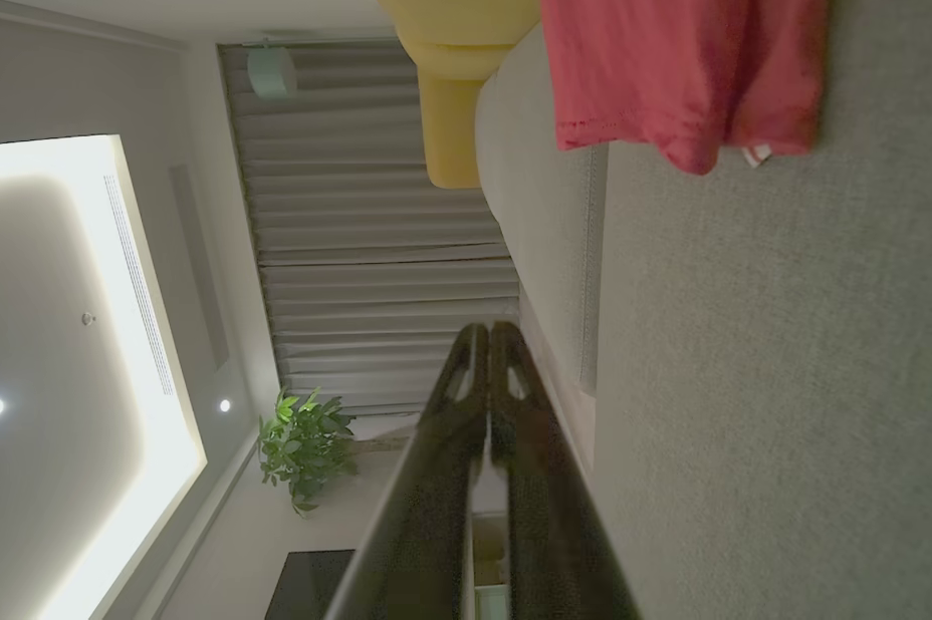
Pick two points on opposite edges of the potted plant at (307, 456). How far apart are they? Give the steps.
Real size ~ 75.2 cm
Opposite edges: (302, 399), (313, 507)
Size in the image = sqrt((313 - 302)**2 + (507 - 399)**2) = 109 px
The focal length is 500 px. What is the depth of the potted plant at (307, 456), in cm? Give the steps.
Depth = focal length * real size / size in the image = 500 * 75.2 / 109 = 345.0 cm
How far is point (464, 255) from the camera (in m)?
3.874
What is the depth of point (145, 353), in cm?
306.9
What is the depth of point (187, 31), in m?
2.783
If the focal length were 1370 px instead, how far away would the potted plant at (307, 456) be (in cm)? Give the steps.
Depth = focal length * real size / size in the image = 1370 * 75.2 / 109 = 945.2 cm
